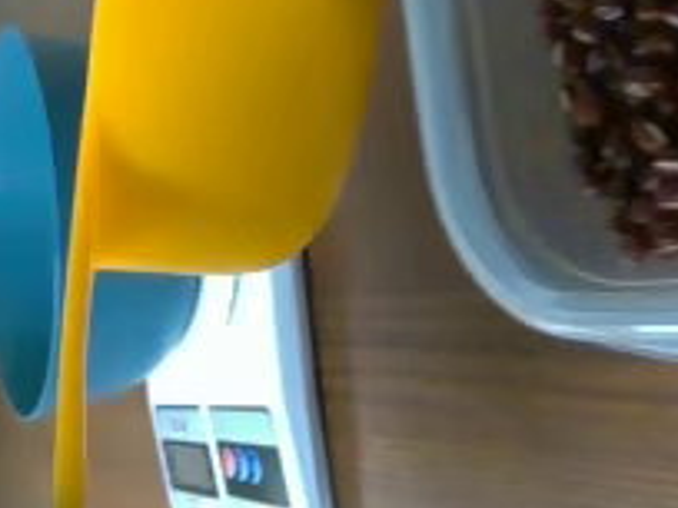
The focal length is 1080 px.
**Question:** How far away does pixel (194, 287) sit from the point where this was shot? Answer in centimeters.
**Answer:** 43 centimeters.

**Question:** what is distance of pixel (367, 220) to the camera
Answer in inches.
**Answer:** 16 inches.

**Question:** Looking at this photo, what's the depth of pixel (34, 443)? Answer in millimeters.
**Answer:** 900 millimeters.

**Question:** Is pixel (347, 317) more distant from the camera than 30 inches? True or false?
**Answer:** False.

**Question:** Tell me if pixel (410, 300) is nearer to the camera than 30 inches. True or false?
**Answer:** True.

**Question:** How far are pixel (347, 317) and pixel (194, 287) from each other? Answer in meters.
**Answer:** 0.06 meters.

